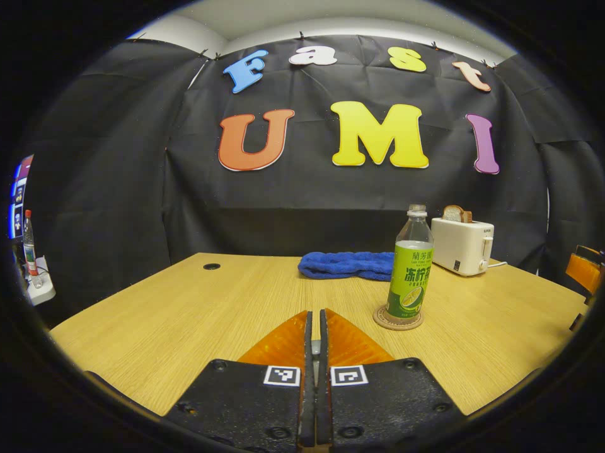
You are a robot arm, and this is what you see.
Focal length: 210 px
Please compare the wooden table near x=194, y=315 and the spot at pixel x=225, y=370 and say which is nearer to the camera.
The spot at pixel x=225, y=370

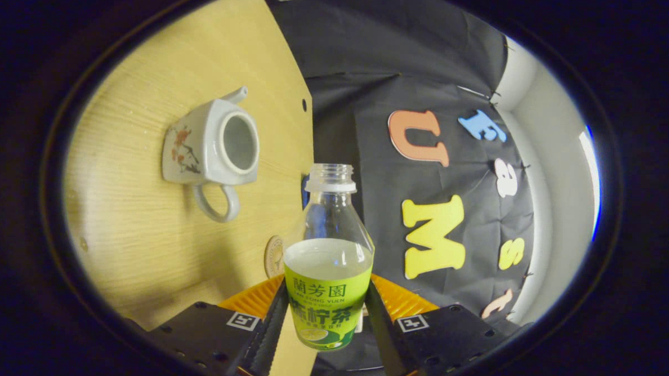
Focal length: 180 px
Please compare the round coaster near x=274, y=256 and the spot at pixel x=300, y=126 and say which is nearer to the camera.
The round coaster near x=274, y=256

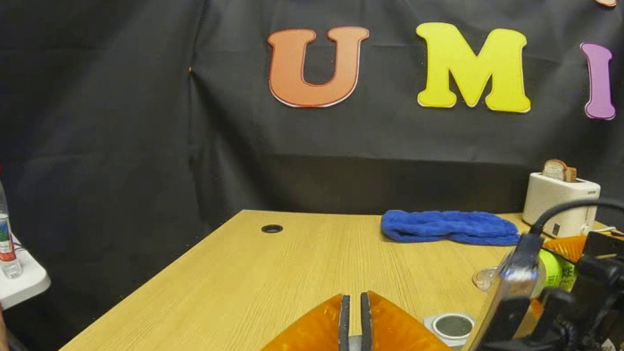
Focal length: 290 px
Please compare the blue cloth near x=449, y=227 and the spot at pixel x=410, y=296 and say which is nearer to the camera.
The spot at pixel x=410, y=296

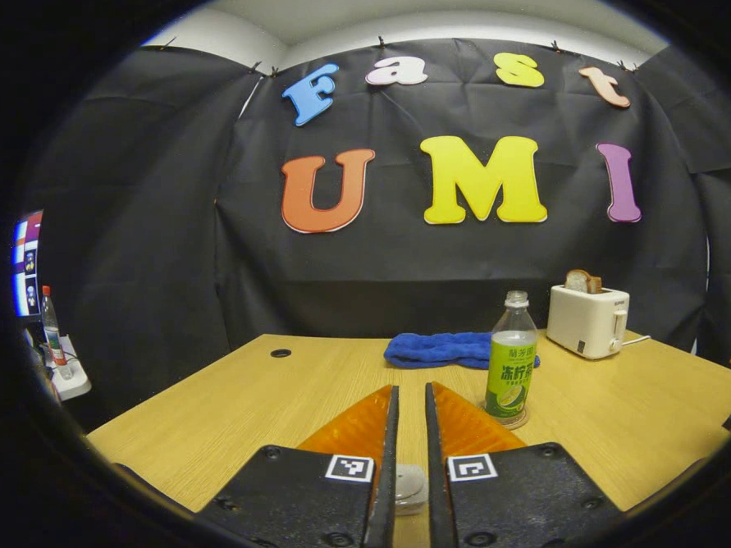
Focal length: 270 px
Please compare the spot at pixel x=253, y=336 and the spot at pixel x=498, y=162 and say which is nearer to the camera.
The spot at pixel x=498, y=162

